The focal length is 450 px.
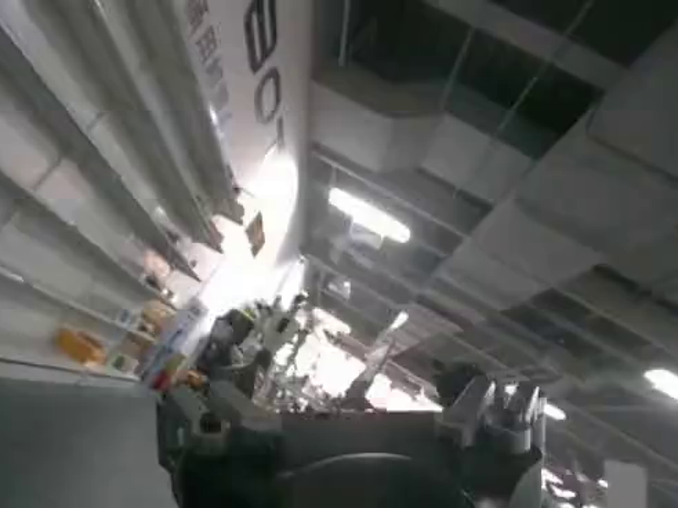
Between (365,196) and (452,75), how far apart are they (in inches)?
82.77

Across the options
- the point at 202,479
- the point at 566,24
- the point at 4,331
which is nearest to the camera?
the point at 202,479

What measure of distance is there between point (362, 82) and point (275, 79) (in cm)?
108.7

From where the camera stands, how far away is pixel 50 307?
2265 millimetres

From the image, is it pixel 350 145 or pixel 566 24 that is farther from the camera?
pixel 350 145

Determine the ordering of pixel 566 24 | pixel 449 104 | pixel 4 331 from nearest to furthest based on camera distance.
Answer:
1. pixel 4 331
2. pixel 566 24
3. pixel 449 104

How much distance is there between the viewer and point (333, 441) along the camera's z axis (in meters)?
0.135

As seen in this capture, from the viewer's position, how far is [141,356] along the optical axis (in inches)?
136.64

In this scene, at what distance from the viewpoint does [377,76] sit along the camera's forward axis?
438.5 cm

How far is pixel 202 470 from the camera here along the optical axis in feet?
0.411

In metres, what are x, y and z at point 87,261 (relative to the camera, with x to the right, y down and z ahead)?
(-1.374, 0.041, 2.398)

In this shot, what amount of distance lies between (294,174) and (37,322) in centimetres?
341.7

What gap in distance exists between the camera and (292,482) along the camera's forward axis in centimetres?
11.9

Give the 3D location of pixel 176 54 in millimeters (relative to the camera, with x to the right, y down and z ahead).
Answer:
(-762, -930, 2077)

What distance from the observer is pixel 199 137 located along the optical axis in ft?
8.866

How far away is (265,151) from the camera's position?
13.381ft

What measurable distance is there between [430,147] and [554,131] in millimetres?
1120

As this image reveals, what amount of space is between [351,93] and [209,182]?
5.988 ft

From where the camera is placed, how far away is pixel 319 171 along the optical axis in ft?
19.119

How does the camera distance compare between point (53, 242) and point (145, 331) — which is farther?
point (145, 331)

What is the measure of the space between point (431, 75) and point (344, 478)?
4363mm

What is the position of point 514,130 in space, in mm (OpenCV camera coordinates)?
(1457, -1027, 3802)
